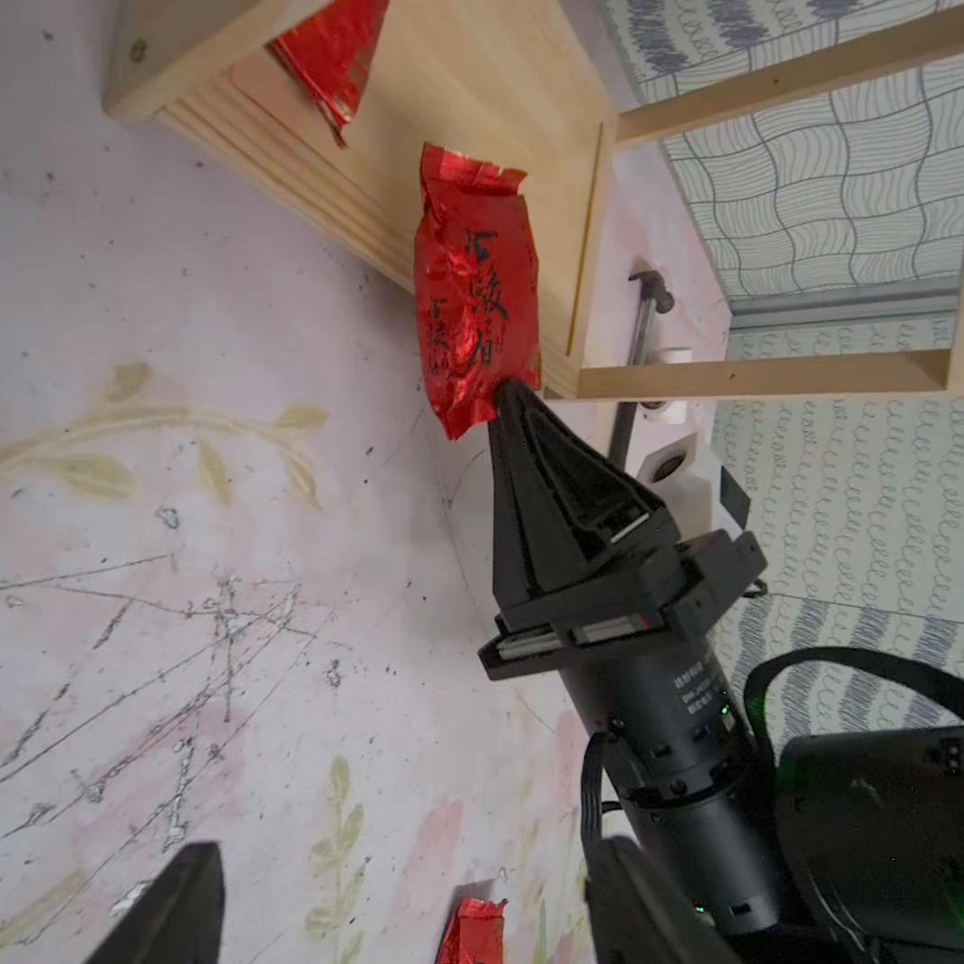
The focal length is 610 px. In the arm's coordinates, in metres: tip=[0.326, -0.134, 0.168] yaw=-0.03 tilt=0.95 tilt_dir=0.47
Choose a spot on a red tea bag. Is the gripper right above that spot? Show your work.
Red tea bag: at (476, 262)
Spot straight below the gripper: (35, 684)
Error right in the image ≈ 0.118 m
Error up in the image ≈ 0.132 m
Image right, in the arm's axes = (cos(yaw), sin(yaw)) = (cos(-0.03), sin(-0.03)) = (1.000, -0.030)
Image up, in the arm's axes = (-sin(yaw), cos(yaw)) = (0.030, 1.000)
Move = error right * image right + error up * image up = 0.118 * (1.000, -0.030) + 0.132 * (0.030, 1.000) = (0.122, 0.128) m
Target = tip + move = (0.326, -0.134) + (0.122, 0.128) = (0.448, -0.006) m
Distance to move = sqrt(0.122^2 + 0.128^2) = 0.177 m
Lined up (within 0.02 m)? 0.177 >= 0.02, so no
